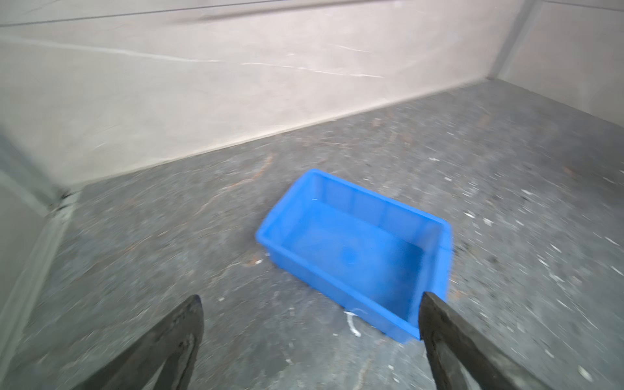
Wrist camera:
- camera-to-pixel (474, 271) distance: 28.1 cm
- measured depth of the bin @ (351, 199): 32.2 cm
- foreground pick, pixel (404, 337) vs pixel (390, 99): Pixel (404, 337)
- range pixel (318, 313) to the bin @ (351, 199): 14.7 cm
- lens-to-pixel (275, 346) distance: 23.3 cm
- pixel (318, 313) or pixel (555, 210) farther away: Pixel (555, 210)
